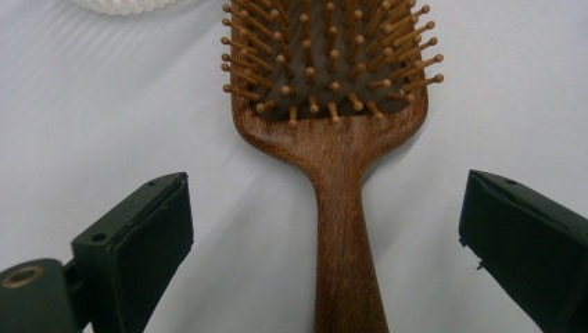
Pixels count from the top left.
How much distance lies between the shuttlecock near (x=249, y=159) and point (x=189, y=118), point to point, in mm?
I don't see any shuttlecock in this image.
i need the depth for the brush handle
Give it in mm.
111 millimetres.
